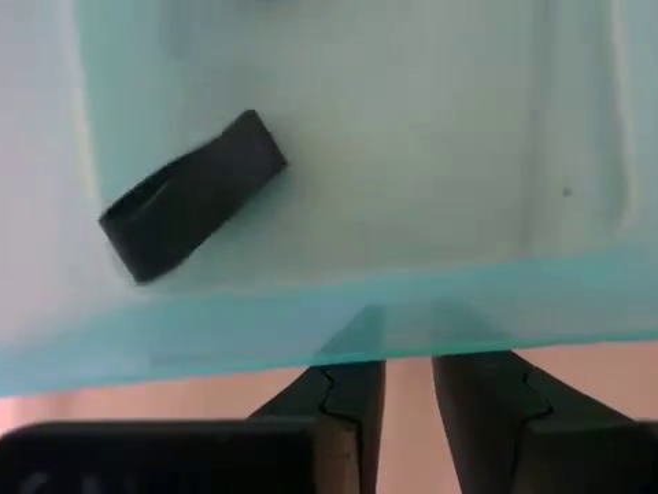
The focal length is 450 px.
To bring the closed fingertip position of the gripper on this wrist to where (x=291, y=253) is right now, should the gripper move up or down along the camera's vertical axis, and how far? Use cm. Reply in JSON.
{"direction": "up", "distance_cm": 1.8}

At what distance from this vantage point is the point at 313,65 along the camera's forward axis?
0.140 meters

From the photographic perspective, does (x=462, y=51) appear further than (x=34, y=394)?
No

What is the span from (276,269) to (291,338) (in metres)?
0.022

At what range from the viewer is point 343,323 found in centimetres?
13.8

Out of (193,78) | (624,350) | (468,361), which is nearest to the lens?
(468,361)

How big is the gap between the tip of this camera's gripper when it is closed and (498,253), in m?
0.044

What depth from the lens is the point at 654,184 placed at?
0.414 feet

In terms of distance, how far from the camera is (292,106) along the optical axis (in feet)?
0.466

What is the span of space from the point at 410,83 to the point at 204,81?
6.5 centimetres

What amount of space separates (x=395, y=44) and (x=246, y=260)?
81mm

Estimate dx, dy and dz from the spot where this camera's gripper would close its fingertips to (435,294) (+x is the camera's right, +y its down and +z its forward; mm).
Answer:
(12, -6, 25)

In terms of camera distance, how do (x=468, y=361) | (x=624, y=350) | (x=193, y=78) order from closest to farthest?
(x=468, y=361), (x=624, y=350), (x=193, y=78)

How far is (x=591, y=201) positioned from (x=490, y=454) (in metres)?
0.097

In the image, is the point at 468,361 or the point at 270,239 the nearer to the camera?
the point at 468,361

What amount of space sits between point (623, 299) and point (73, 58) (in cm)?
18.8

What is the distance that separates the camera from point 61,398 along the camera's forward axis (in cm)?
15.1

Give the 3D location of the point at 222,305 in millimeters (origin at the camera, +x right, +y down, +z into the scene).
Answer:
(-33, 18, 143)

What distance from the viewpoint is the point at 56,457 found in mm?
37

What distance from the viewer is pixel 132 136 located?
0.484 ft

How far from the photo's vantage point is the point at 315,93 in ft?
0.462

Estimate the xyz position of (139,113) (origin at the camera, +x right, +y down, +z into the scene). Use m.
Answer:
(-0.060, -0.043, 0.148)

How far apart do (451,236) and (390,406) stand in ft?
0.184

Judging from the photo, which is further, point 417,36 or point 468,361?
point 417,36

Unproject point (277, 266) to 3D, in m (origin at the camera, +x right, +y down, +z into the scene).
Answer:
(-0.016, 0.006, 0.142)

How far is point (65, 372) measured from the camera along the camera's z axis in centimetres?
15.1

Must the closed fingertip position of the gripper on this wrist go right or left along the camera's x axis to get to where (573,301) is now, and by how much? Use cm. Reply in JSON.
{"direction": "right", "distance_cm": 5.4}
